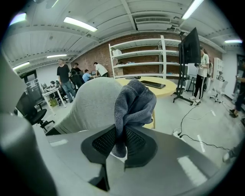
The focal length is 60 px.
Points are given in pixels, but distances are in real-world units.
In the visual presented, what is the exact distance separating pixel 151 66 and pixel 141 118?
9.283 feet

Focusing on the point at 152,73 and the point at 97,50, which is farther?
the point at 97,50

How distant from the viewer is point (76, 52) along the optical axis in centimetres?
297.6

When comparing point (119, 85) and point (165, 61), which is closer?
point (119, 85)

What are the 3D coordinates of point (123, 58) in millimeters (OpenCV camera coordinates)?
(99, -1797, 2499)

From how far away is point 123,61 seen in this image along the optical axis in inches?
100.75

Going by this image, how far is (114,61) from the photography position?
2702 millimetres

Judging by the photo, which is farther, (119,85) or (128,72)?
(128,72)

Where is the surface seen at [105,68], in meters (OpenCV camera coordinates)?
(-0.879, -1.467, 2.906)

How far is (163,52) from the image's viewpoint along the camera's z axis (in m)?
1.374

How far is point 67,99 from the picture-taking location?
236.3 centimetres

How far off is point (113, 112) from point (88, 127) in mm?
222

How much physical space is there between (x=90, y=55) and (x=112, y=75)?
2.057 metres

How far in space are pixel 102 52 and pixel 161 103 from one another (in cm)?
365.4

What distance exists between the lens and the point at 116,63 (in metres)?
2.710

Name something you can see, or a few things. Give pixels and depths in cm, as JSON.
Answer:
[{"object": "cloth", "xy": [134, 103], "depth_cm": 10.2}]

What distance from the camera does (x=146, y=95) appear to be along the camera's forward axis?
0.337 feet
